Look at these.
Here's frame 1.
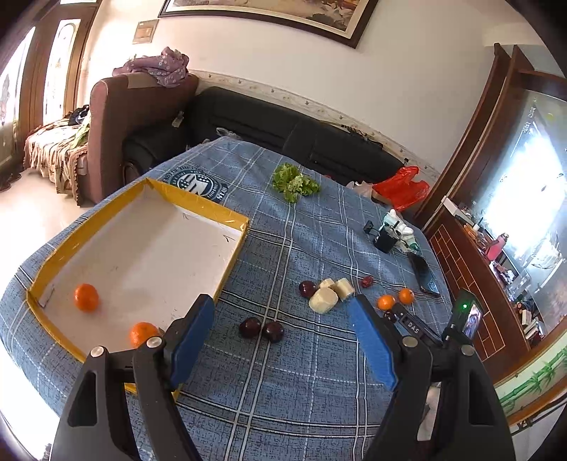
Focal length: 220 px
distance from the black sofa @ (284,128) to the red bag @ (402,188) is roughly 92.6 cm
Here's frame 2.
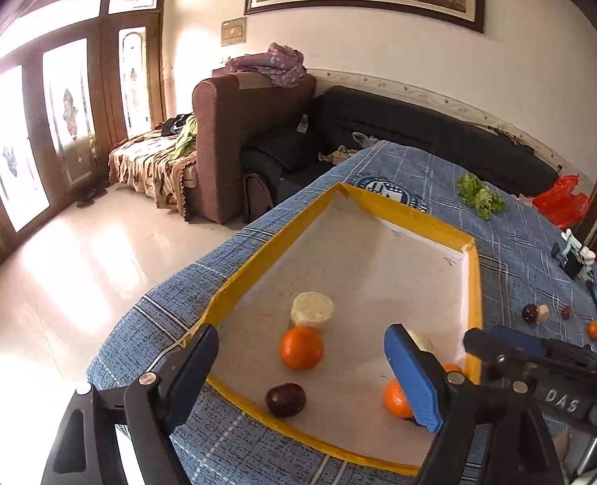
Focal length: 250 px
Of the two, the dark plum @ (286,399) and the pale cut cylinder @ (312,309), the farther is the pale cut cylinder.
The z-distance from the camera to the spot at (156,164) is 149.7 cm.
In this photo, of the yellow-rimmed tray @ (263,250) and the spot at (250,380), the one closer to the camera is the spot at (250,380).
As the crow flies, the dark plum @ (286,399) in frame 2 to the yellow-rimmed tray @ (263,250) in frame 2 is 14.0 cm.
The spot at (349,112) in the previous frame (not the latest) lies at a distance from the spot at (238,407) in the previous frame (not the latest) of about 188.5 cm.
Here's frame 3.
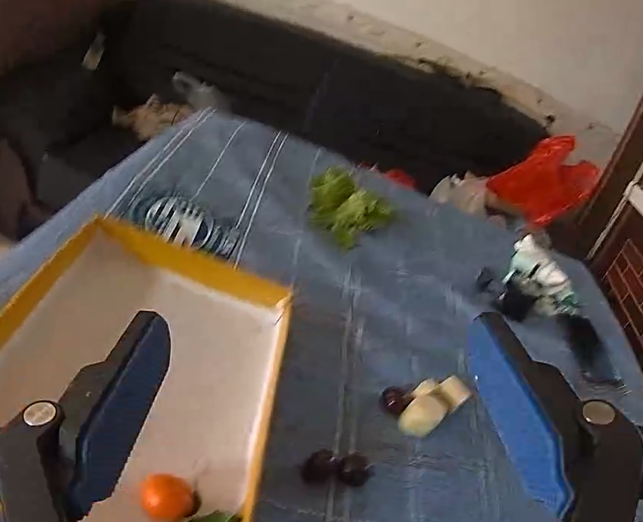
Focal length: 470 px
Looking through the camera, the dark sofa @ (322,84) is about 160.2 cm away.
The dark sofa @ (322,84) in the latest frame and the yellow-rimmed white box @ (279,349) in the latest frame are 137.1 cm apart.
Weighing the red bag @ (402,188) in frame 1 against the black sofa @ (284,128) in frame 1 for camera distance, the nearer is the red bag.
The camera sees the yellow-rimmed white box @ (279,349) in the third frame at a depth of 43.7 cm.
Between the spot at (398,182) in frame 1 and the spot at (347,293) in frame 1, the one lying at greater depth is the spot at (398,182) in frame 1.
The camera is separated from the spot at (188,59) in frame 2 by 204.0 cm.
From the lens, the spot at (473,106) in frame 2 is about 118.7 cm away.
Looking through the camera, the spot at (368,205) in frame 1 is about 72.2 cm away.
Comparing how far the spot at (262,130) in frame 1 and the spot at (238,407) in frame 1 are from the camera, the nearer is the spot at (238,407) in frame 1.
